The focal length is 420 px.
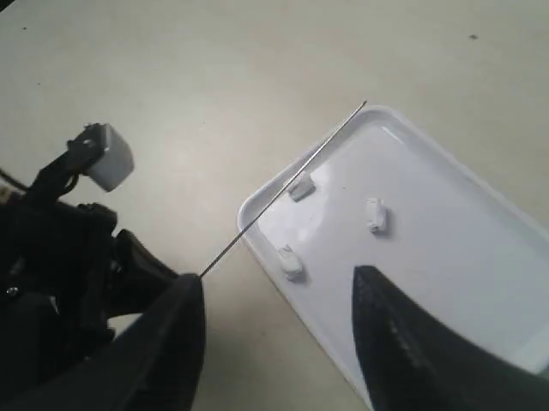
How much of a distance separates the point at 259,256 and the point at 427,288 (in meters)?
0.149

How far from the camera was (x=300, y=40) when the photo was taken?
1.686 feet

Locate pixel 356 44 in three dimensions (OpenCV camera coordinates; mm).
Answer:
(96, -165, 490)

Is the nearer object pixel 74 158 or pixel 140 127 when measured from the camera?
pixel 74 158

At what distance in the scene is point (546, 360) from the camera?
0.312 m

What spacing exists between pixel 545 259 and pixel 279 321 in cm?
22.4

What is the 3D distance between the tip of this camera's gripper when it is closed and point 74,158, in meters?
0.177

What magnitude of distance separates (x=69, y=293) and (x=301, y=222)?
0.214 meters

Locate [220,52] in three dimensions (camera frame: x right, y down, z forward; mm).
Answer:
(-67, -172, 538)

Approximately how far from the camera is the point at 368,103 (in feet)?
1.482

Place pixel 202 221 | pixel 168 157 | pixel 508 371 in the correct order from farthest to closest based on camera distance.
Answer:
pixel 168 157, pixel 202 221, pixel 508 371

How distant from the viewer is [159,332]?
8.3 centimetres

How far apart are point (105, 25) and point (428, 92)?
46.3 cm

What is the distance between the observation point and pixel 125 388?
0.065 m

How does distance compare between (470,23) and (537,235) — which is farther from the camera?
(470,23)

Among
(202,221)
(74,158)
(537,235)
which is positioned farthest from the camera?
(202,221)

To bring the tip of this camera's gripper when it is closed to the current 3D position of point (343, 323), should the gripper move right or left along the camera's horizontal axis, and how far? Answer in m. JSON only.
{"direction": "right", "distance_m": 0.058}

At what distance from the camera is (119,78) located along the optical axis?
563 mm

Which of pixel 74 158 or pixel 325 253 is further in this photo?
pixel 325 253

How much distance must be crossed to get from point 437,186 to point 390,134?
0.072m

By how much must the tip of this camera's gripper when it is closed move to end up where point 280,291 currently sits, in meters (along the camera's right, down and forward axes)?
(0.005, 0.060, 0.261)

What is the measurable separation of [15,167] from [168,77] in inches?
8.83

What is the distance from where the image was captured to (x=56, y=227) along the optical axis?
25.2 cm

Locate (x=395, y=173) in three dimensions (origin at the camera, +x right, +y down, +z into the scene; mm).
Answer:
(118, -14, 407)

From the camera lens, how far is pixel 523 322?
32.9 cm

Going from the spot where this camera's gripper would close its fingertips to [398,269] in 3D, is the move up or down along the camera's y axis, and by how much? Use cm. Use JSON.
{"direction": "down", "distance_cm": 3.7}

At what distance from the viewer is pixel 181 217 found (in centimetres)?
44.6
